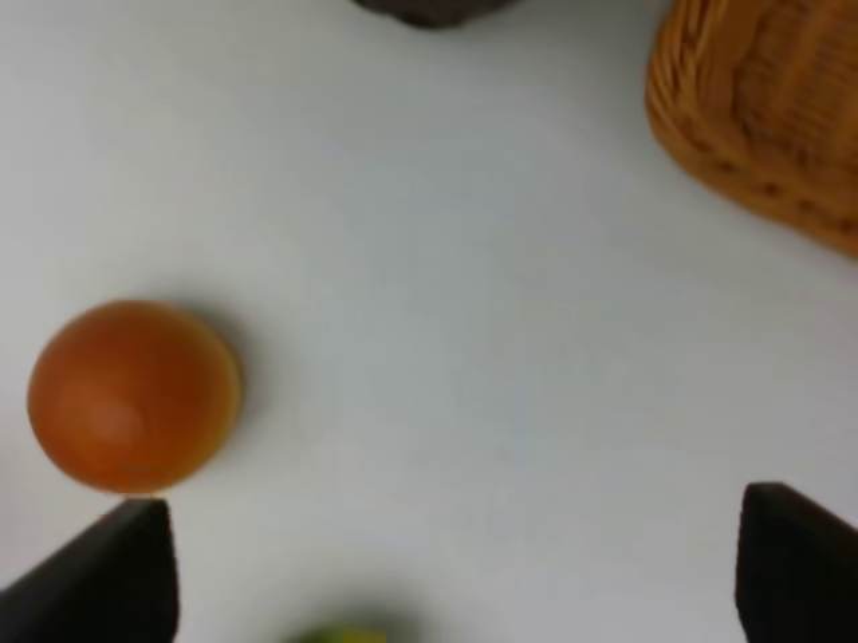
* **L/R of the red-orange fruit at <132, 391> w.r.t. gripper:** left
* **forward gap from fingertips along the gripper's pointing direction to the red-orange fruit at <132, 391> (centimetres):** 11.3
